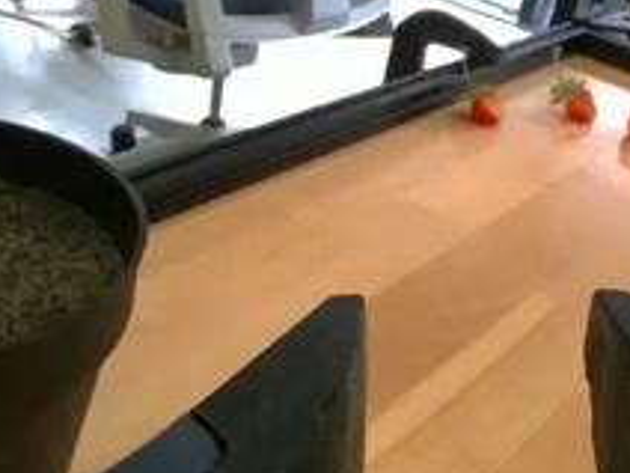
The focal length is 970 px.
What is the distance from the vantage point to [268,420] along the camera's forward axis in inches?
3.00

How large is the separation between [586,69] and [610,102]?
0.074 metres

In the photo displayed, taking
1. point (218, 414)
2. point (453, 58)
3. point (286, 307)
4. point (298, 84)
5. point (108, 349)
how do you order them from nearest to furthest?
point (218, 414) → point (108, 349) → point (286, 307) → point (453, 58) → point (298, 84)

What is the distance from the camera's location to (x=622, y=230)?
527 mm

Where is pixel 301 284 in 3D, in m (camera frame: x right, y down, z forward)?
(-0.005, 0.021, 0.434)

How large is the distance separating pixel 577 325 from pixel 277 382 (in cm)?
37.7

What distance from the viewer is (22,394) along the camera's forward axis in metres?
0.224

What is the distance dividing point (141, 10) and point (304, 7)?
1.021ft

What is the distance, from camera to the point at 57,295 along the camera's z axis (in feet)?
0.835

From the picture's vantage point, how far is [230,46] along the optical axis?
1788mm

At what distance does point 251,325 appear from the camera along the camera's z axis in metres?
0.402

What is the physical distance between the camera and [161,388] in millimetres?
360

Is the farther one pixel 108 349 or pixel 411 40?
pixel 411 40

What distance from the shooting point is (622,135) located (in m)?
0.655

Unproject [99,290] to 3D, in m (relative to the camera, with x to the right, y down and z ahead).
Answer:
(-0.051, 0.012, 0.236)

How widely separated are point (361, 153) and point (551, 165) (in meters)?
0.124

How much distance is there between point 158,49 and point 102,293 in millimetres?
1636

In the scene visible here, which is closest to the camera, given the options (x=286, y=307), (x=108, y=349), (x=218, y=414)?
(x=218, y=414)

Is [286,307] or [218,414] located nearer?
[218,414]

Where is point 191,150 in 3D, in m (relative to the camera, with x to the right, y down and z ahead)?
(-0.060, -0.044, 0.484)

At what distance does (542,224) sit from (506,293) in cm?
8.2

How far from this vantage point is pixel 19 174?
29.6 centimetres

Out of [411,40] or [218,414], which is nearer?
[218,414]
